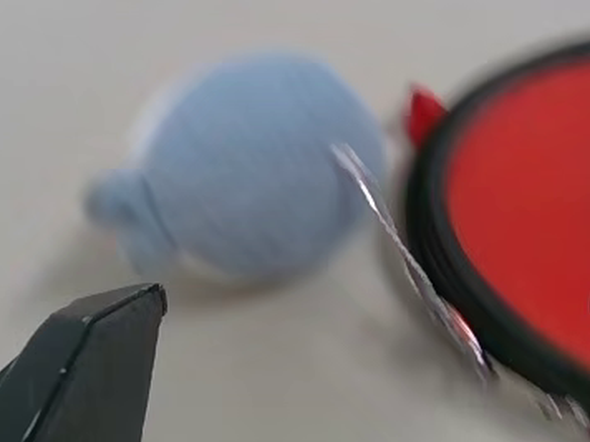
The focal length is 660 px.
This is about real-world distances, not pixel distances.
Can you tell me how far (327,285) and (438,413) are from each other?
2.12 inches

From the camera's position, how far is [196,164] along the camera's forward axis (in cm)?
20.0

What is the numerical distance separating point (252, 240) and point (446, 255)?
63mm

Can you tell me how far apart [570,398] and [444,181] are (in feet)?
0.283

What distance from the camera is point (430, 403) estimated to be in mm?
188

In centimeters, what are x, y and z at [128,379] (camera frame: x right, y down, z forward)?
(-2.2, 2.1, 8.6)

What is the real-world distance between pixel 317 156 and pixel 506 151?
0.254ft

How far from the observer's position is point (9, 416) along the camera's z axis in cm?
6.4

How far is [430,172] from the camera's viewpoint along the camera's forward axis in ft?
0.767

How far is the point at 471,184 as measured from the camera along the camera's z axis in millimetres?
230

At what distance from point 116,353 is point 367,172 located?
0.462ft

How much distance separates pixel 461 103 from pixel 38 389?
0.216m

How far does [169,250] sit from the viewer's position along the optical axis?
0.214 meters

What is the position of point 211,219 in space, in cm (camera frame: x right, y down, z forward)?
(-2.6, 0.0, 20.4)

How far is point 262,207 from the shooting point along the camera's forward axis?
20.5cm

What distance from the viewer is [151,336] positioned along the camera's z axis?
0.099 meters

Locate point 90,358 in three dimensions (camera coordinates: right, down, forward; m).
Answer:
(-0.023, 0.015, 0.073)

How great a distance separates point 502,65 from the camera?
0.862 feet
